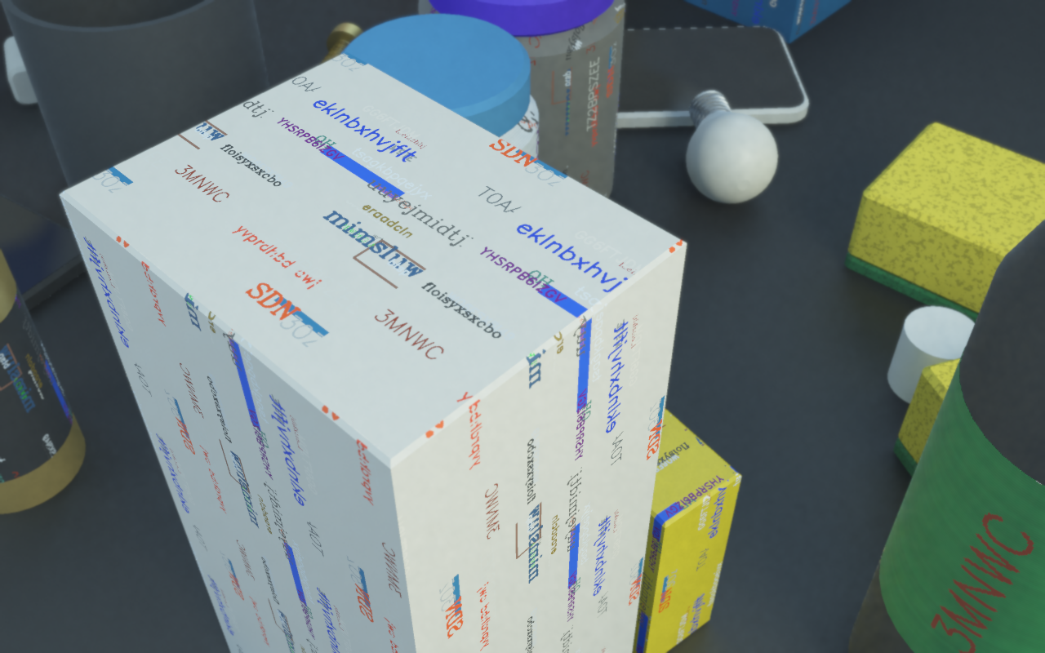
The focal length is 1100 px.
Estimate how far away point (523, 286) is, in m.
0.177
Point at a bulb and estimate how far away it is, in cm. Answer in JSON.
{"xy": [728, 151], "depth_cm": 43.3}
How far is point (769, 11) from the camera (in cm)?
54.7
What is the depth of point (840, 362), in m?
0.394
